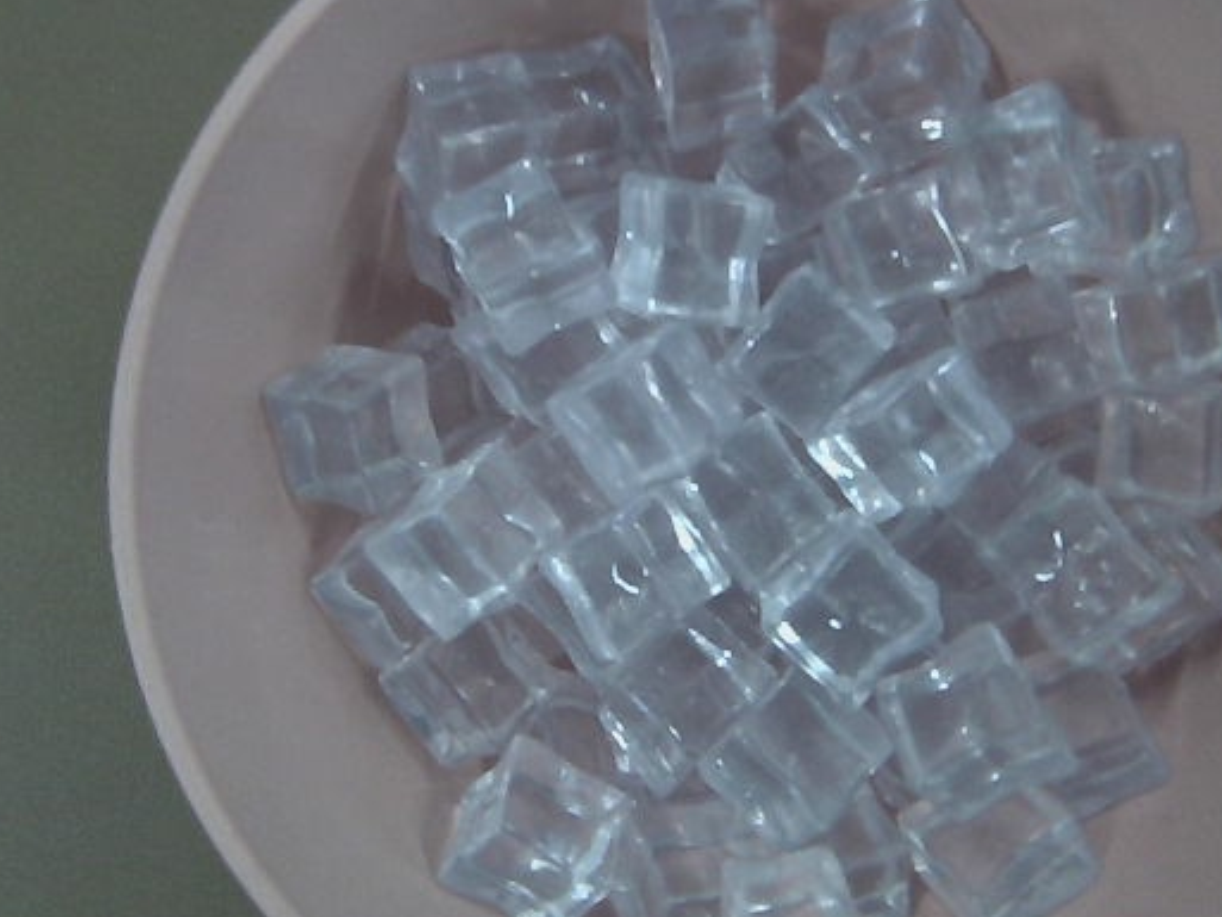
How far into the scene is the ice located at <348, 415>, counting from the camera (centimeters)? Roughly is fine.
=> 19 cm
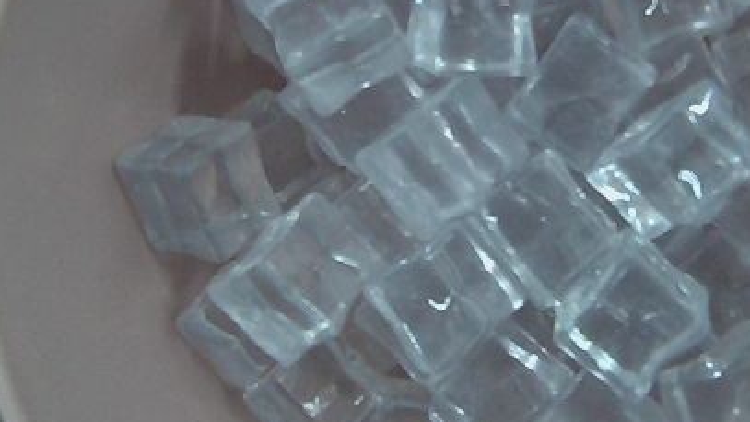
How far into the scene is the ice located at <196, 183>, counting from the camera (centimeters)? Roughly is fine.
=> 17 cm
